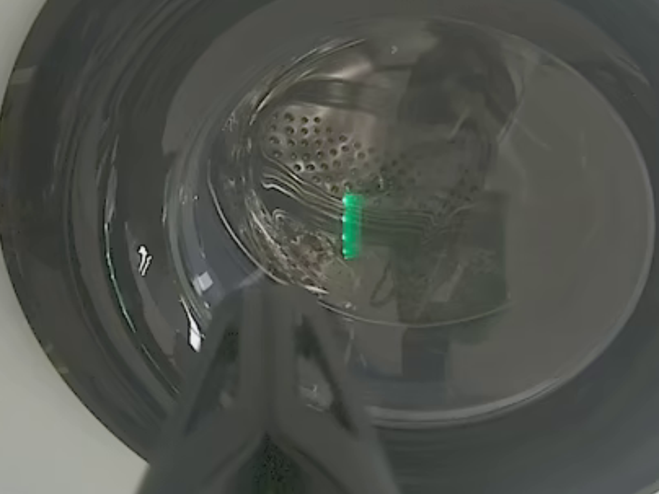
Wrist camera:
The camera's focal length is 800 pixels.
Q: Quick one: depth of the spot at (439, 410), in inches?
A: 22.3 in
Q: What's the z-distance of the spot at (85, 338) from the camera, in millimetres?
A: 515 mm
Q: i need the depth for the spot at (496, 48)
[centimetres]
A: 43.0 cm
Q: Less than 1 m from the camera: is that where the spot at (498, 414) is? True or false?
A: true
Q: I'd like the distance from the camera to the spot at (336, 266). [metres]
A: 0.558 m
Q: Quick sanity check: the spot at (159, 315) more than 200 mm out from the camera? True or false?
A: true
